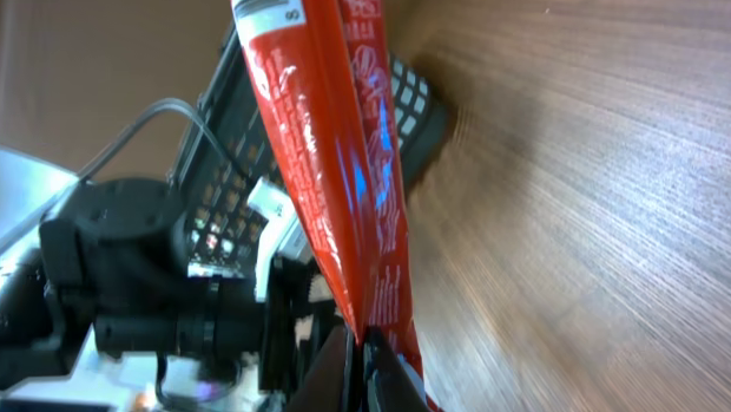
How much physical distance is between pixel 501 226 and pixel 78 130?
0.827 m

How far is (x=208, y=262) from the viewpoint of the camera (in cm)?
47.0

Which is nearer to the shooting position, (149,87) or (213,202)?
(213,202)

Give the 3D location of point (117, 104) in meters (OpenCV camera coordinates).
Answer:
(-0.490, -0.200, 0.739)

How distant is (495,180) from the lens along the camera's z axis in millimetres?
394

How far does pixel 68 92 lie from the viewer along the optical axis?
2.342 feet

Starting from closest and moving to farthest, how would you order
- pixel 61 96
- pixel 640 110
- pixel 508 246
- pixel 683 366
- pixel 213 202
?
pixel 683 366 → pixel 640 110 → pixel 508 246 → pixel 213 202 → pixel 61 96

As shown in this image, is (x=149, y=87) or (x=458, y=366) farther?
(x=149, y=87)

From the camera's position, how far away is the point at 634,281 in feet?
0.843

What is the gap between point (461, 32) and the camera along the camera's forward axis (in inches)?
21.26

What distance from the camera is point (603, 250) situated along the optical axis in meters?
0.281

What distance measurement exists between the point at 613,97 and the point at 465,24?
28.8cm

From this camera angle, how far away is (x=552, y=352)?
0.288 m

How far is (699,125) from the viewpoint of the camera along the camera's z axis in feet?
0.836

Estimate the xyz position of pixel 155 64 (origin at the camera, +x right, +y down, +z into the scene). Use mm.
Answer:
(-399, -268, 710)

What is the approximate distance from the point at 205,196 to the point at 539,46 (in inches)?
15.68

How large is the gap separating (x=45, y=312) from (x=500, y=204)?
36.6 cm

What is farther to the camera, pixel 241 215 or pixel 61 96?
pixel 61 96

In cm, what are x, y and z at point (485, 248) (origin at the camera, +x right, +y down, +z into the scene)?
(11.7, 4.1, 37.6)

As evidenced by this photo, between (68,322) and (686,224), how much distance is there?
38.8 centimetres

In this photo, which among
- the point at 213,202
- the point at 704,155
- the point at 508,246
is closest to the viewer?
the point at 704,155

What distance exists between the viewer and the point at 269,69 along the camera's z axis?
7.7 centimetres

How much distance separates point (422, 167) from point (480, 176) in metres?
0.112
